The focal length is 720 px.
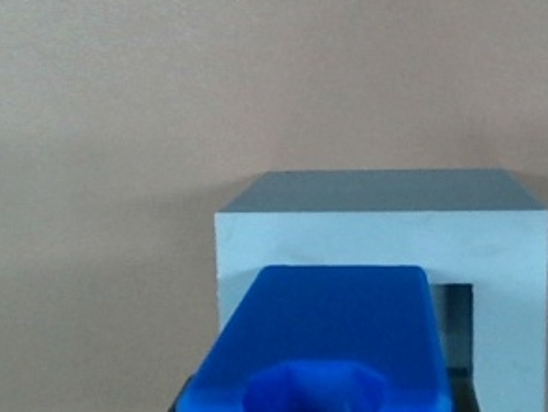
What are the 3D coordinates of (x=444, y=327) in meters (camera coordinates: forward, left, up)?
(0.198, -0.048, -0.034)

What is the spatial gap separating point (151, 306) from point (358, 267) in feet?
0.400

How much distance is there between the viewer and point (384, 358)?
0.134 metres

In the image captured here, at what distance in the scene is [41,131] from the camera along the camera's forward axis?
28.2 cm

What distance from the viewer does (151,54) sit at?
0.886 feet

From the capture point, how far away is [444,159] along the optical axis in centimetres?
26.2

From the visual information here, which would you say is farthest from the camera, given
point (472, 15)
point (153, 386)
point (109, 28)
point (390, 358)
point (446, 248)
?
point (153, 386)

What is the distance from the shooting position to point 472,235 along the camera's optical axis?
0.188m

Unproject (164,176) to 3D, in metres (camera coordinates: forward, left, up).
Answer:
(0.278, 0.040, 0.012)

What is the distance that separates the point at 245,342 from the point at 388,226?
0.062m

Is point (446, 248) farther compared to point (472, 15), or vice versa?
point (472, 15)

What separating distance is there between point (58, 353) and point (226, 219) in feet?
0.446

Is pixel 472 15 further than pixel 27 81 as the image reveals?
No

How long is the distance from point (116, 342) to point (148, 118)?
88 mm

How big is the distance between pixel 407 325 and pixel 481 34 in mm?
142

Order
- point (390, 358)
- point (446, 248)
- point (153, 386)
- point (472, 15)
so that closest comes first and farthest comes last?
point (390, 358) → point (446, 248) → point (472, 15) → point (153, 386)

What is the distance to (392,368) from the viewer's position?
0.426 feet

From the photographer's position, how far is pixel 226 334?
0.149 meters

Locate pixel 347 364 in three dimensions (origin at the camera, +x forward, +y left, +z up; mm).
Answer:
(133, -14, -29)

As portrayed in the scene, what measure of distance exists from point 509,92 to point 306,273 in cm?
11.8

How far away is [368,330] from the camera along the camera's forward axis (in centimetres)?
14.7

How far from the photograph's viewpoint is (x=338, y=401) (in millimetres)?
134

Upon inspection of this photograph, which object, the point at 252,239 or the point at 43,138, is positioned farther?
the point at 43,138
